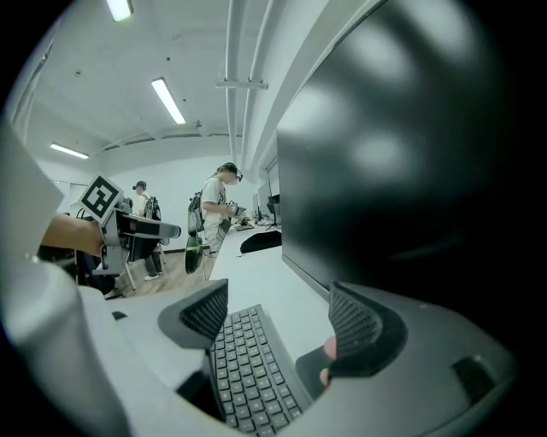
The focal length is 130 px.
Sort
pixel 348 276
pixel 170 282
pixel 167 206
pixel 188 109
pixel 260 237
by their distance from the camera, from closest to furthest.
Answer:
1. pixel 348 276
2. pixel 260 237
3. pixel 170 282
4. pixel 188 109
5. pixel 167 206

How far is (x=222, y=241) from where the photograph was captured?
4.008ft

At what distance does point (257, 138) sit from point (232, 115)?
0.946 meters

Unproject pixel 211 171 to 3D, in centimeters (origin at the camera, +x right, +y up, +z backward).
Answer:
(-181.9, 131.6, -334.2)

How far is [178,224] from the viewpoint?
305.9 cm

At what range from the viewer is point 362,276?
104mm

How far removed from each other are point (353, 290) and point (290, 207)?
0.604 feet

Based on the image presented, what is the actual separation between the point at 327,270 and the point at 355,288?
0.075 meters

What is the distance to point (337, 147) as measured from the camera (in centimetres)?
12.1

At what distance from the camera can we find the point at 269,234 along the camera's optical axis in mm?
907

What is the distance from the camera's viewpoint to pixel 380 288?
0.084m

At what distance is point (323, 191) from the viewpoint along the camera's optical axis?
152mm

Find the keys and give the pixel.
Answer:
[249, 375]

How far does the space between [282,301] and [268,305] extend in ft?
0.125

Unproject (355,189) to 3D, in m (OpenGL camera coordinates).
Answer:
(0.075, 0.026, -0.108)

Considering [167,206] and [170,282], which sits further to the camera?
[167,206]

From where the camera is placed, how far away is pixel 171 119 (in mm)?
2278

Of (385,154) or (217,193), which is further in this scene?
(217,193)
